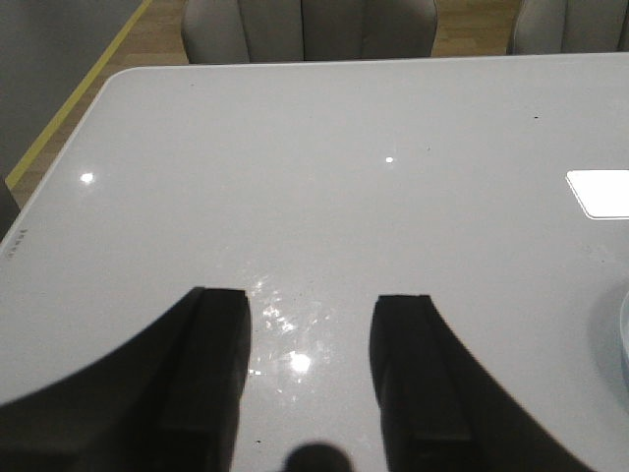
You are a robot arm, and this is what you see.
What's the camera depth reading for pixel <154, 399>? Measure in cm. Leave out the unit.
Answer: 7.6
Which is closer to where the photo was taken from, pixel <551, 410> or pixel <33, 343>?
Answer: pixel <551, 410>
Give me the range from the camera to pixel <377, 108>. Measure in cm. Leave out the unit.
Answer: 68.7
